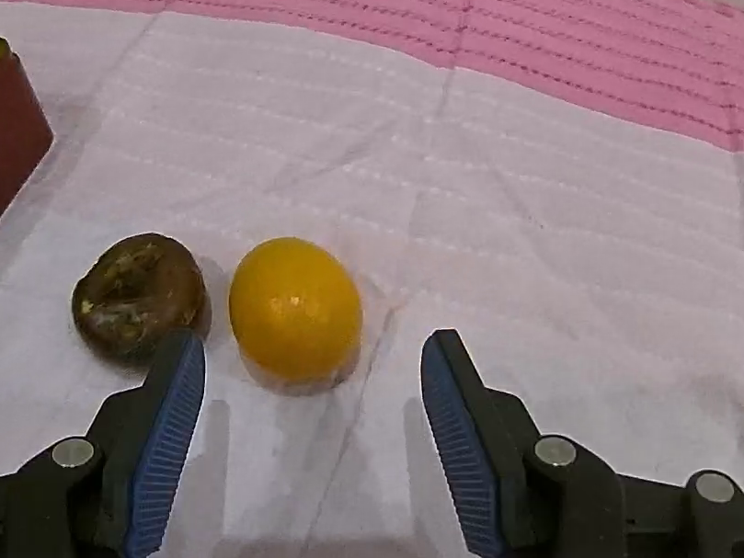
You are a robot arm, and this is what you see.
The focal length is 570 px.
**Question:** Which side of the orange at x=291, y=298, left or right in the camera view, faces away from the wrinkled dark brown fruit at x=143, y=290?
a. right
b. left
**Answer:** a. right

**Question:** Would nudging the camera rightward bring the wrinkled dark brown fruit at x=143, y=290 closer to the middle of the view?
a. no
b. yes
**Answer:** a. no

